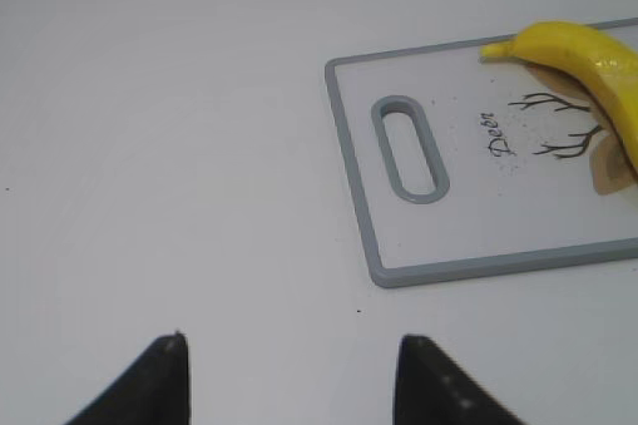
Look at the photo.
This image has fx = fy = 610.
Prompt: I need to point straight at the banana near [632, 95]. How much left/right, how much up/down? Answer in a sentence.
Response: Move the gripper 24 centimetres to the right and 0 centimetres up.

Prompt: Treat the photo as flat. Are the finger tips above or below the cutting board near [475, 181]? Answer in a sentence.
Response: The finger tips appear below the cutting board near [475, 181] in the photo.

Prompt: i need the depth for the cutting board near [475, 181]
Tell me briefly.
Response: Approximately 43 centimetres.

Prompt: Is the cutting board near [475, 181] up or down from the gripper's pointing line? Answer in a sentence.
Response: In gripper coordinates, pointing straight at the cutting board near [475, 181] requires the gripper to move down.

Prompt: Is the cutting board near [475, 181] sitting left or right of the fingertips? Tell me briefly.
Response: Right, that's it.

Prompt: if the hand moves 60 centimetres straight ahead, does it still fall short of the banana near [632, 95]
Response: No

